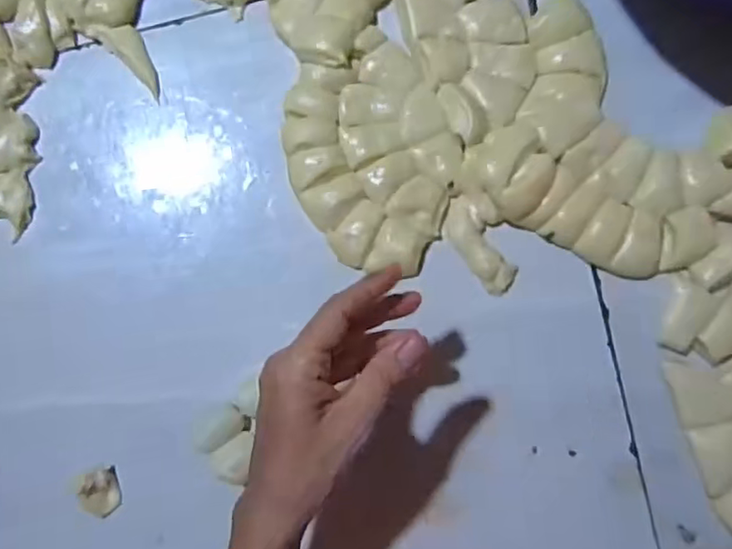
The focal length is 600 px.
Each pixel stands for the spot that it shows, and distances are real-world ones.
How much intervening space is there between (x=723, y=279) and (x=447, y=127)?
0.216 meters

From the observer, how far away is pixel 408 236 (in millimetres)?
454

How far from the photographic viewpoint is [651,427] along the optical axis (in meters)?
0.459

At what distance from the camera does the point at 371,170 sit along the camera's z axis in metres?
0.454

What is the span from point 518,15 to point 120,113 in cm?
32.0

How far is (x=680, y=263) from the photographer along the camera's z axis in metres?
0.457

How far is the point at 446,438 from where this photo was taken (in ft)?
1.491

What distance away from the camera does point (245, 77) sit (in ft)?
1.543

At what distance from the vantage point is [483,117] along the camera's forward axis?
1.500 feet

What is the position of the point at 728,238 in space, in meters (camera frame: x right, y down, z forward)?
(0.245, -0.025, 0.453)

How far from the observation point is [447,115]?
45.7cm

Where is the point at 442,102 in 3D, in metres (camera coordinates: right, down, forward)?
(0.055, -0.127, 0.456)

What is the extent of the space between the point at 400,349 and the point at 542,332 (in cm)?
17.4

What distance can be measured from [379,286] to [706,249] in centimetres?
25.6

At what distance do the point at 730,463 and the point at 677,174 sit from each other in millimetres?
204

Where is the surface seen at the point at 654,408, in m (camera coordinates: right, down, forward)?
(0.201, 0.095, 0.460)

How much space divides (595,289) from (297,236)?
0.220 metres

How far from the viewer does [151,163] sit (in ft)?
1.532
